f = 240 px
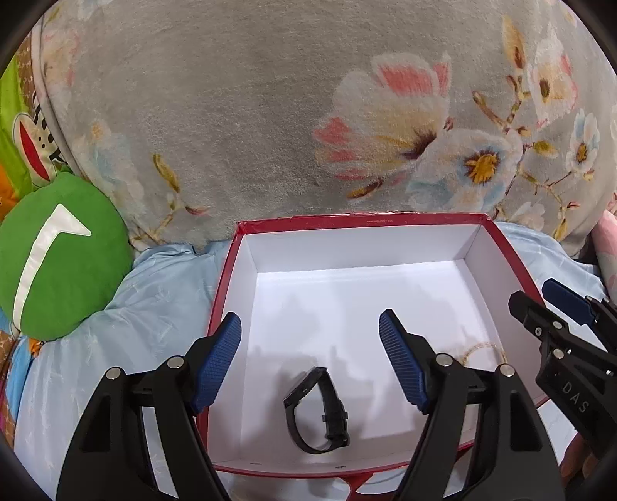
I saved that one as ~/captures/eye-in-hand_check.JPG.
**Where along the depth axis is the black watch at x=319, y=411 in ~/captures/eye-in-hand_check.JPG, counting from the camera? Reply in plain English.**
It's 19.1 cm away.

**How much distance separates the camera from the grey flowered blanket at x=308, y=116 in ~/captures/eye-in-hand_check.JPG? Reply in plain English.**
It's roughly 24.4 cm from the lens.

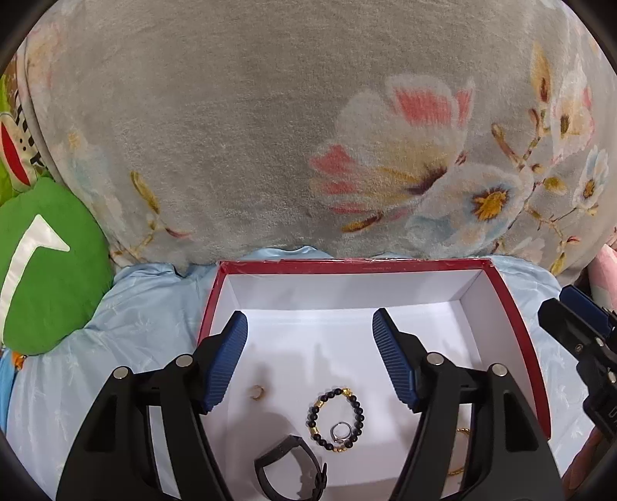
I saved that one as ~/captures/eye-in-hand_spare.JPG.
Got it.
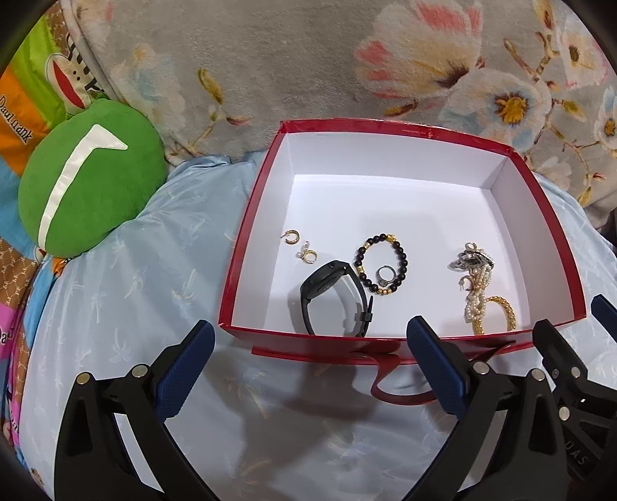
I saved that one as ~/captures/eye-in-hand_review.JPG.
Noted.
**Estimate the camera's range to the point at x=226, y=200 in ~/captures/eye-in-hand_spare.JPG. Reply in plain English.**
27.3 cm from the camera.

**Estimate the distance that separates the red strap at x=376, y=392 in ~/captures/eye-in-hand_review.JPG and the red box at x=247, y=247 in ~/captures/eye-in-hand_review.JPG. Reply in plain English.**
They're about 14.4 cm apart.

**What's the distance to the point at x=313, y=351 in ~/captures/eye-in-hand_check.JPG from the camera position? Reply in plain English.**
Roughly 24.0 cm from the viewpoint.

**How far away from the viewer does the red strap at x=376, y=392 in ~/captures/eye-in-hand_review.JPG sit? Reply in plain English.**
13.6 cm.

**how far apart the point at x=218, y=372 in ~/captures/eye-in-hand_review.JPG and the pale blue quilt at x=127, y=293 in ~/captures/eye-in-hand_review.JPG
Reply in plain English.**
Straight line: 17.9 cm.

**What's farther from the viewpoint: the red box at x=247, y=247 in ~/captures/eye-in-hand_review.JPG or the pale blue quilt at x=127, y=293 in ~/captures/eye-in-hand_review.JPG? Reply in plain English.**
The pale blue quilt is deeper.

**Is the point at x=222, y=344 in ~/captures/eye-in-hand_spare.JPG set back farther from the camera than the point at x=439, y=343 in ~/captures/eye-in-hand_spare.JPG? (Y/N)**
N

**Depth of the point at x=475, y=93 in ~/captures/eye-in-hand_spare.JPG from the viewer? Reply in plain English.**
Depth: 15.7 cm.

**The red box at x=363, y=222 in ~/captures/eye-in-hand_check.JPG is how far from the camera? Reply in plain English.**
26.6 cm, roughly.

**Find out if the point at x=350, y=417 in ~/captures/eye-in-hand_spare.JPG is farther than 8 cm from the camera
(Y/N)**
Y

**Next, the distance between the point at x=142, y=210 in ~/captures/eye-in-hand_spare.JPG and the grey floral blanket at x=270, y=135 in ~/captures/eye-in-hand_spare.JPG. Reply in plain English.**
It's about 21.6 cm.

